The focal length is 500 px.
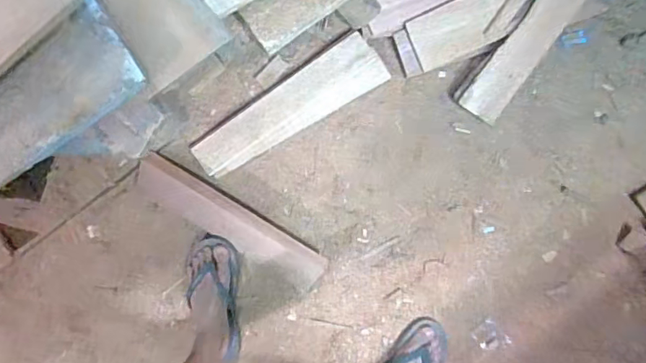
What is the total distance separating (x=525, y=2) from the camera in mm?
1035

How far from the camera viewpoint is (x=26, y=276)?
1.124 m

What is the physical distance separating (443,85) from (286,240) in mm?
493

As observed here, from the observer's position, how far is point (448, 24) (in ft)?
3.490

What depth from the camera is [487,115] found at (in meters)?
1.091

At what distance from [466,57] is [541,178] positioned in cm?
31.9

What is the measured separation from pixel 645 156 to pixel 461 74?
1.445 ft

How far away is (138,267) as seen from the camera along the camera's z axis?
1.167 meters

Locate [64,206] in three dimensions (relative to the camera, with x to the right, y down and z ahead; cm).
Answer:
(-56.9, 5.4, 109.6)

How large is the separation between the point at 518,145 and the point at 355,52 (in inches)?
16.33

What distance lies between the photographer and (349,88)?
1082mm

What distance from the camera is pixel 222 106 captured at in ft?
3.649

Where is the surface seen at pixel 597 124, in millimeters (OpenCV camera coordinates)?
(611, -129, 1113)

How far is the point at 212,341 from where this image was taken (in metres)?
1.046

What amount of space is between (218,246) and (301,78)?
0.412 m

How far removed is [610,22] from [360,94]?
0.574 metres

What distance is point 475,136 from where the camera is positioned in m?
1.094

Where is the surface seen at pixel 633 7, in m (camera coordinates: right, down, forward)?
(0.685, -0.385, 1.092)
